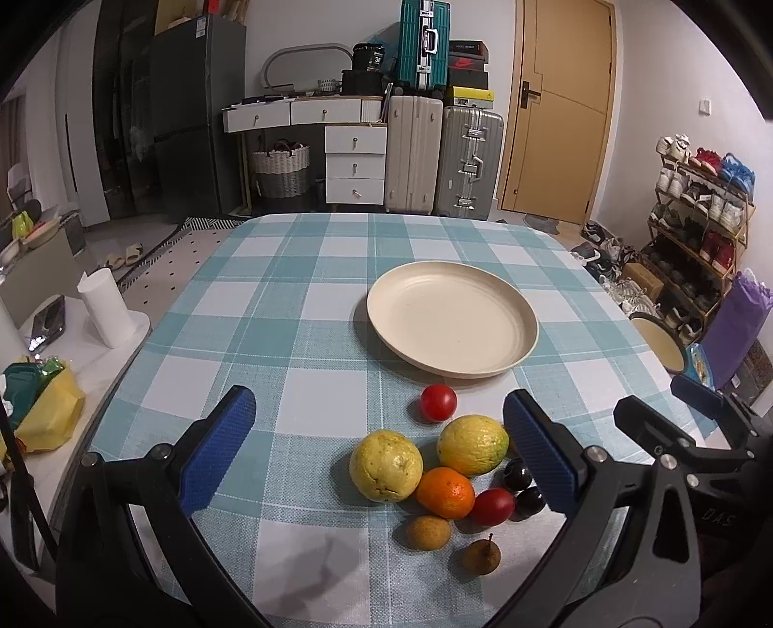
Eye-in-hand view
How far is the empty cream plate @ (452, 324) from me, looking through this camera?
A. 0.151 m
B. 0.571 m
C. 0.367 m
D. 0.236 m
C

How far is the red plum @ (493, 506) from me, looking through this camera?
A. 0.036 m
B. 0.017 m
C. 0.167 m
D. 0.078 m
C

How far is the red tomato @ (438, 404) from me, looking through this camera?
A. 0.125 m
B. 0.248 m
B

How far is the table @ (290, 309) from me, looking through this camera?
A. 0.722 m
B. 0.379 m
B

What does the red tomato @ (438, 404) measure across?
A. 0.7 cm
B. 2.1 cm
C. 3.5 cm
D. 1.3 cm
C

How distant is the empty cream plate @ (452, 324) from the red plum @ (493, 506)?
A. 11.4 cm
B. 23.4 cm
B

